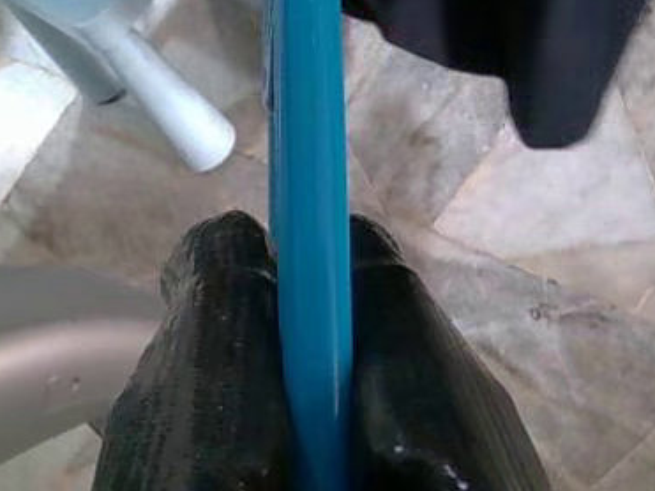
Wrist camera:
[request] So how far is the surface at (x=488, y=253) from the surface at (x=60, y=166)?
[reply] The distance separating the surface at (x=488, y=253) and the surface at (x=60, y=166) is roughly 0.641 m.
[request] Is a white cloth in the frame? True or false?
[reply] false
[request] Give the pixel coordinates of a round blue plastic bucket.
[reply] I can't answer that: there isn't a round blue plastic bucket in the photo.
